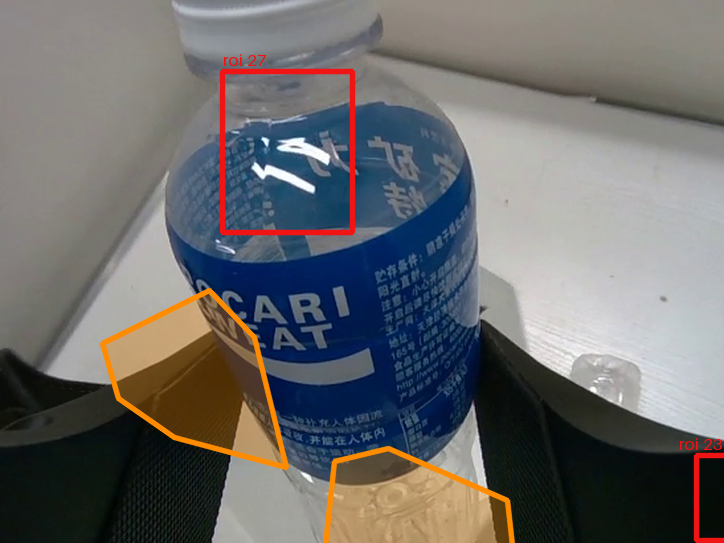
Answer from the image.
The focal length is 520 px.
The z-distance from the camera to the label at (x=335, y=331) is 9.2 centimeters.
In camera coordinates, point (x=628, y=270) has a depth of 55.7 centimeters.
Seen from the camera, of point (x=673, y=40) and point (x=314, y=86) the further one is point (x=673, y=40).
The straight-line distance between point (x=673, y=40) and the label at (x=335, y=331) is 60.0 centimeters.
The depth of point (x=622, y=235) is 57.4 centimeters.
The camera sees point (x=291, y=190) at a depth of 8.9 centimeters.
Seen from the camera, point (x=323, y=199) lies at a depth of 8.8 centimeters.
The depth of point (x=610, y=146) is 62.1 centimeters.
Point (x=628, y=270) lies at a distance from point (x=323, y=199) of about 55.7 centimeters.
